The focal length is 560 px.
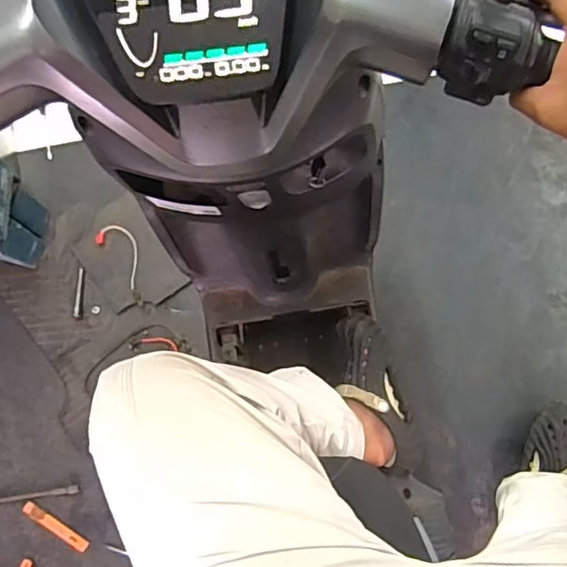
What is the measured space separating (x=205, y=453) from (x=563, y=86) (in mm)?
445

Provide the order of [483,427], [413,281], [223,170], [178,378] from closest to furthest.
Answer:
[223,170]
[178,378]
[483,427]
[413,281]

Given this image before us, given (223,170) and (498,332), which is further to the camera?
(498,332)

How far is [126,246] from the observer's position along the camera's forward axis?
1499 millimetres

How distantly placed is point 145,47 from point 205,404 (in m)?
0.322

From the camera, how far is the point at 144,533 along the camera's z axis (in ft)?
1.747

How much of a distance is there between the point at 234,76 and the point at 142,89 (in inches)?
2.69

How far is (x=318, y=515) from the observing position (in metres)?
0.537

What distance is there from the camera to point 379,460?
0.893 metres

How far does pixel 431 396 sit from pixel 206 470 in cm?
89.8

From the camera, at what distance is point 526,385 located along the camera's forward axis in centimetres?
130.2

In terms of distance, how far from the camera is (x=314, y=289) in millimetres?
1099

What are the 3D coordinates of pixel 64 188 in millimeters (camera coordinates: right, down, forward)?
(-582, -244, 1651)

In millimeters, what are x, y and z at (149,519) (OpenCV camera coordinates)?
(-128, 232, 537)

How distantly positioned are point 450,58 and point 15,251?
1274 millimetres

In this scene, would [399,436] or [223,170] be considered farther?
[399,436]

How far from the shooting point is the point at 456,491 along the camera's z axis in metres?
1.232

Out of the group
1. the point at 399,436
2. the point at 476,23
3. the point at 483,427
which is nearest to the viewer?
the point at 476,23

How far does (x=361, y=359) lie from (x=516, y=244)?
2.211 ft

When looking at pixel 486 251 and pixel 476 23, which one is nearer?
pixel 476 23

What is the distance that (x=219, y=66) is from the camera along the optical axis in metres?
0.443

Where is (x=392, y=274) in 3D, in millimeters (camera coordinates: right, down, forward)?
(298, -18, 1480)

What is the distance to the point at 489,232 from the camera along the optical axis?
4.589ft
